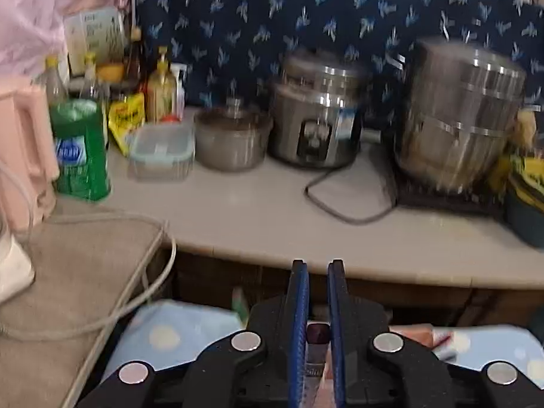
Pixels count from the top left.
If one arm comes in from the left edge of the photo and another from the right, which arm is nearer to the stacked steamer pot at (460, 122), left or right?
Right.

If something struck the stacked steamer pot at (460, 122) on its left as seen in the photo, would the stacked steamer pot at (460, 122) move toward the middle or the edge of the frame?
The edge.

